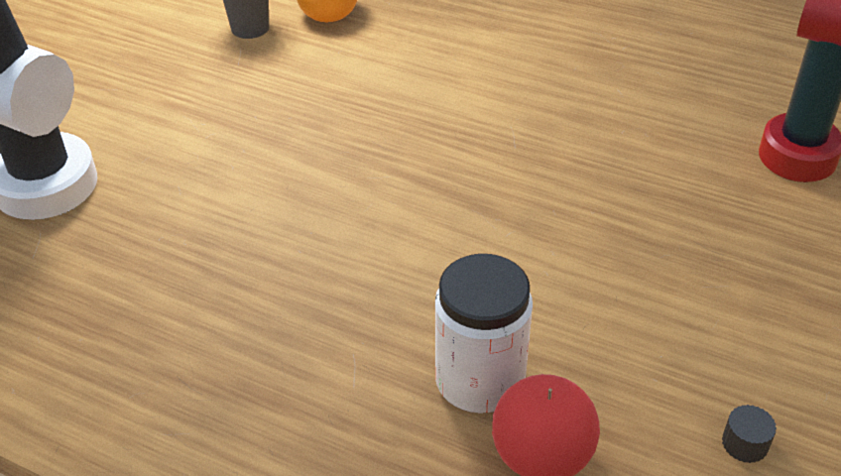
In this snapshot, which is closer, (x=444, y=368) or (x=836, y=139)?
(x=444, y=368)

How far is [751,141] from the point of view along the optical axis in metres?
1.07

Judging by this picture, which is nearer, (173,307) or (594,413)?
(594,413)

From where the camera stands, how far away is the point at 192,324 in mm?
898

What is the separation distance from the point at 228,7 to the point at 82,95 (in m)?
0.19

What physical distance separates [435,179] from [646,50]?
0.33 m

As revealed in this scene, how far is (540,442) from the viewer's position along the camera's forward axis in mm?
733

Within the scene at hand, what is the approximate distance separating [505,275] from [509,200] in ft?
0.80

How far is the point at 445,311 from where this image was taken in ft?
2.51

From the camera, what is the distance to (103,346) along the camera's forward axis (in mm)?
882

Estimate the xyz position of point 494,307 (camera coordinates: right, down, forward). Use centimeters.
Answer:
(5.4, 5.1, 75.1)

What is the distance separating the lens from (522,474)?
75.6cm

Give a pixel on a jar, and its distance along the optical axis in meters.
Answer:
(481, 330), 0.756 meters

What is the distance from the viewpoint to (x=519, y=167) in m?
1.04

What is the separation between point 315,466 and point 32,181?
0.42 m

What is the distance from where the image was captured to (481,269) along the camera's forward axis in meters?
0.78

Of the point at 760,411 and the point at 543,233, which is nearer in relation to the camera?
the point at 760,411

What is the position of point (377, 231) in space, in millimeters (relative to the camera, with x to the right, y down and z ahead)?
(-41, -6, 979)
